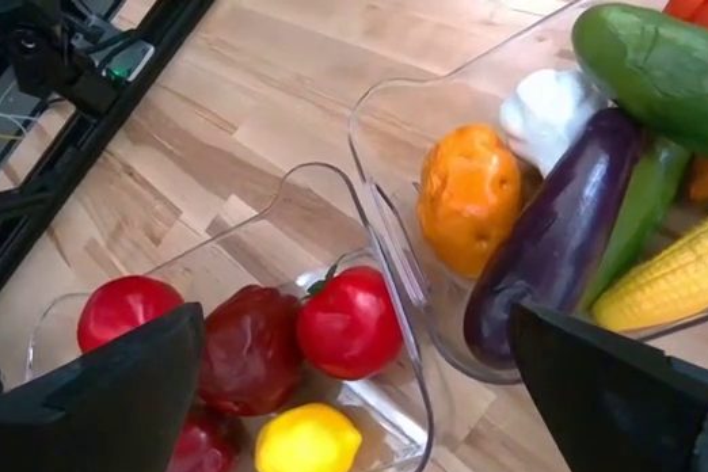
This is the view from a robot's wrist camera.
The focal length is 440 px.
### If the robot picked up the red tomato near column 132, row 299 and carried it to the green cucumber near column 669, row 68, would that object end up farther from the camera or closer to it than where it started?
closer

### Based on the image, should the gripper go left or right to retreat from the green cucumber?
left

### Against the green cucumber, is the purple eggplant positioned right or left in this shot?
left

### Tell me if the green cucumber is up or down from the purple eggplant in this photo.
up

### Judging by the photo, is the green cucumber more to the left or more to the right than the red tomato near column 132, row 299?
right

### Toward the green cucumber, does the red tomato near column 132, row 299 need to move up or down in the image?
up

### After the gripper moves 0.06 metres in its pointing direction, are the fingertips short of the point level with the purple eggplant? (yes/no)
yes

